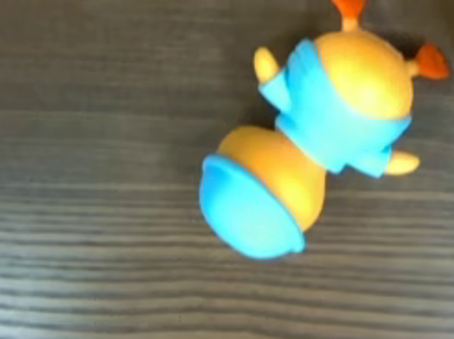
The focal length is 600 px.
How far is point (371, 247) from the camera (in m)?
0.277
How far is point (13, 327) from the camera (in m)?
0.301
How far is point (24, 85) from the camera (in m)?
0.288
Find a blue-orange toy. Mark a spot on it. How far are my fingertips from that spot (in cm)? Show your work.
Where the fingertips would meet: pixel (200, 315), depth ≈ 9.5 cm
Blue-orange toy: pixel (340, 91), depth ≈ 22.5 cm
Forward = object depth - fingertip depth = 22.5 - 9.5 = 13.0 cm
Right of the fingertips ≈ 5.2 cm
Down from the fingertips ≈ -3.7 cm
Distance = sqrt(forward^2 + right^2 + down^2) = sqrt(13.0^2 + 5.2^2 + (-3.7)^2) = 14.5 cm
